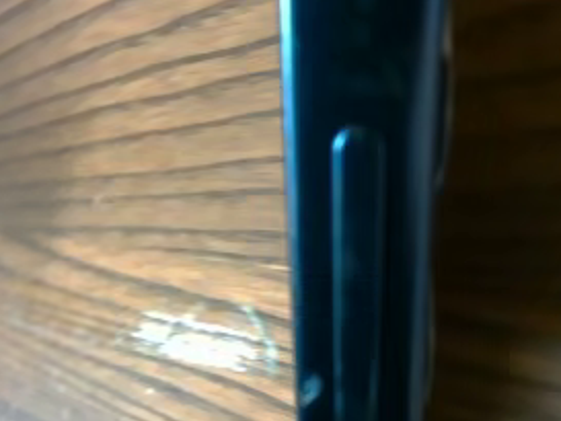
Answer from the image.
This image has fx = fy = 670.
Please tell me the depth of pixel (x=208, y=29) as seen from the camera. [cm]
14.2
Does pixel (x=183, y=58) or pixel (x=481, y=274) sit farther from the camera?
pixel (x=183, y=58)
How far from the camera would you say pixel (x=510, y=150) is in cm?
10.2
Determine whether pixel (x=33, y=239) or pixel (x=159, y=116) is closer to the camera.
pixel (x=159, y=116)
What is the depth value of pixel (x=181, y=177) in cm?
16.0
